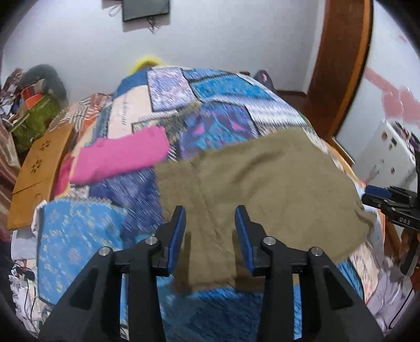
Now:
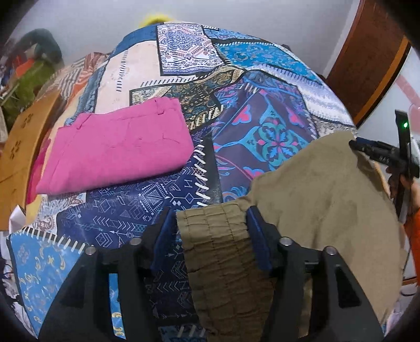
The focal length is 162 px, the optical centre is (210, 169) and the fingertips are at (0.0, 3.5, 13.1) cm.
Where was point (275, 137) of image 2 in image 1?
[220, 139]
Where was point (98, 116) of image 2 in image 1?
[111, 140]
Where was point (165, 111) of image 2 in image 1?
[155, 135]
